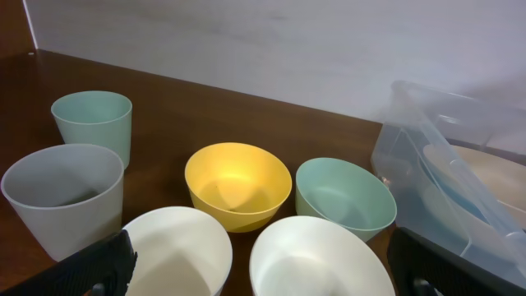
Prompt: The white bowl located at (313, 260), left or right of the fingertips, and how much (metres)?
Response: right: 0.051m

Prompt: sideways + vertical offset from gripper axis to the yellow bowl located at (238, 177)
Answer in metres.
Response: left: 0.034m and down: 0.120m

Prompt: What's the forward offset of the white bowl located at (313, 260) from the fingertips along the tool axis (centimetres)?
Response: 12.2cm

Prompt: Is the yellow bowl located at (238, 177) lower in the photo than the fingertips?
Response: no

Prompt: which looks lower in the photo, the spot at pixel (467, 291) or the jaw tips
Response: the spot at pixel (467, 291)

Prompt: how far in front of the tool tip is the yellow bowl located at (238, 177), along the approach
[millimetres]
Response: 235mm

